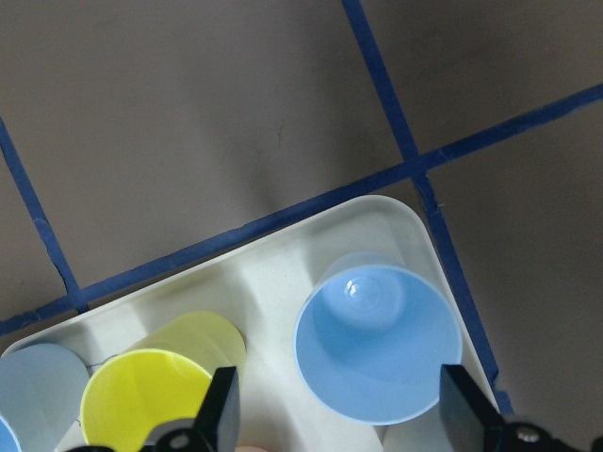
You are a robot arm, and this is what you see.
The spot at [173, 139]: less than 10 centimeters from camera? no
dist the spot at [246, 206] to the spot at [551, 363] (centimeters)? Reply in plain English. Straight line: 22.1 centimeters.
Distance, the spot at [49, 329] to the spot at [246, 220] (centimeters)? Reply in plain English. About 14.8 centimeters.
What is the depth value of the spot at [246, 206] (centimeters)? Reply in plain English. Looks like 27.8 centimeters.
